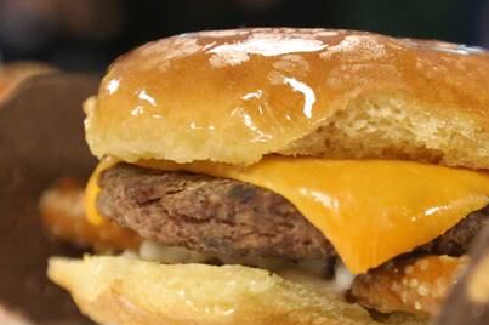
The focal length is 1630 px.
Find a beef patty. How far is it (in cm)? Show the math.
Location: (232, 218)
Opposite edges: (101, 200), (465, 247)
Apparent size = sqrt((465 - 101)^2 + (247 - 200)^2) = 367 px
Actual size ≈ 6.9 cm
Distance = focal length * actual size / apparent size = 1630 * 6.9 / 367 = 30.6 cm
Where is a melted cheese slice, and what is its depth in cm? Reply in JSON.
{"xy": [359, 198], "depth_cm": 29.3}
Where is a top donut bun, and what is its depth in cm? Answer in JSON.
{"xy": [330, 101], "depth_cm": 29.7}
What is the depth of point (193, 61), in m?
0.31
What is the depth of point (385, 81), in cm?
30.1
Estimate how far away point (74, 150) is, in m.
0.38
